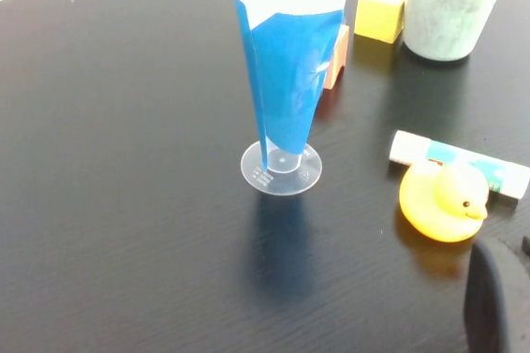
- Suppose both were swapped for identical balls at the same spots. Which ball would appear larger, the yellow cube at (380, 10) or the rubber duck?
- The rubber duck.
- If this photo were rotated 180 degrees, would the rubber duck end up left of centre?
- Yes.
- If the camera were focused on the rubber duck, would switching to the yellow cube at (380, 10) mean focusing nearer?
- No.
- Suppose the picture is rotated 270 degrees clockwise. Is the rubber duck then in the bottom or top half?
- Top.
